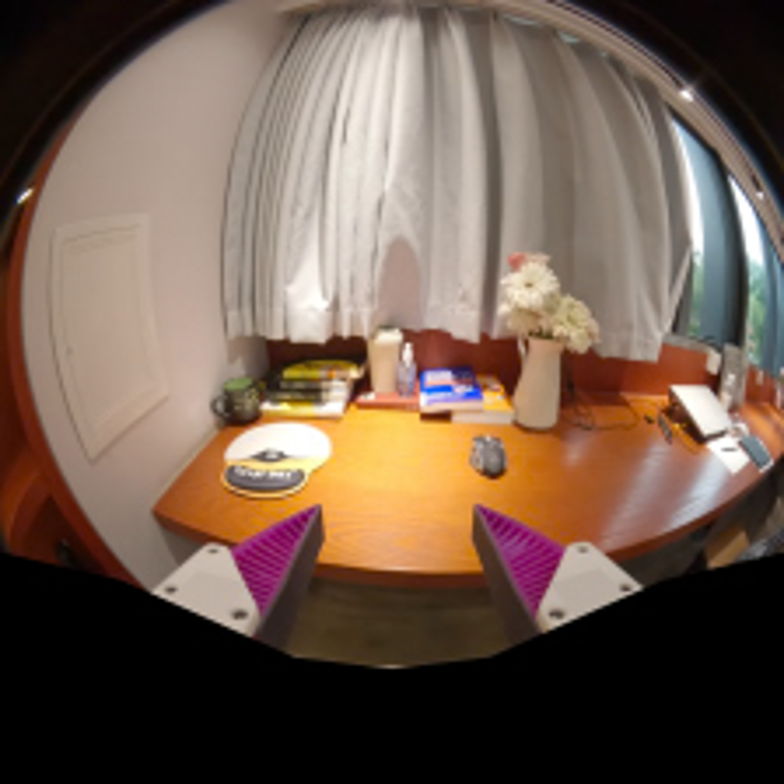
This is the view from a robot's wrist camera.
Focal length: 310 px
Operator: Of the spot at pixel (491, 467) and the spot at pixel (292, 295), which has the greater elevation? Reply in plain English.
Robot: The spot at pixel (292, 295) is higher.
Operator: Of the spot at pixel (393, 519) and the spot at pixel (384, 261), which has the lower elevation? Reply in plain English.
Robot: The spot at pixel (393, 519) is lower.
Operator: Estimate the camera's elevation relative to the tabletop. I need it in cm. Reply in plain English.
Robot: The camera is at 36.7cm.
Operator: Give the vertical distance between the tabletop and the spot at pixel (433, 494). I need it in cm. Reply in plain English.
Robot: It's 0.0cm up.
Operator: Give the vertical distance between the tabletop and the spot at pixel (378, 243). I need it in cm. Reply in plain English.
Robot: Its height is 40.0cm.
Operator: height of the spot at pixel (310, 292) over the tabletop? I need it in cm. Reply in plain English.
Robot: It's 29.8cm up.
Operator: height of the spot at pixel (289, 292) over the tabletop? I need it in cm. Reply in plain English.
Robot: It's 30.1cm up.
